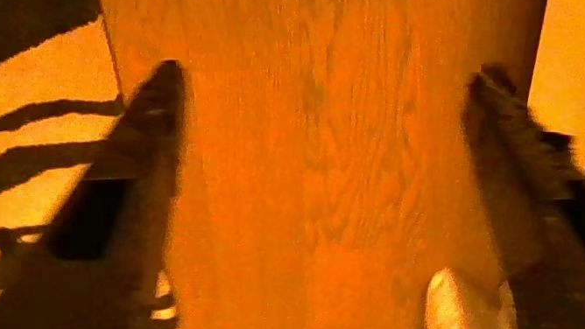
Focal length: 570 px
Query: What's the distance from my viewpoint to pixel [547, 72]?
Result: 52.3 cm
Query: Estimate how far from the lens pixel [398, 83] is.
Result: 69.3 cm
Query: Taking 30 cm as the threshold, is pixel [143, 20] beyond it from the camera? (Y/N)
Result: Y
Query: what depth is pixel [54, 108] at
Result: 64.6 cm
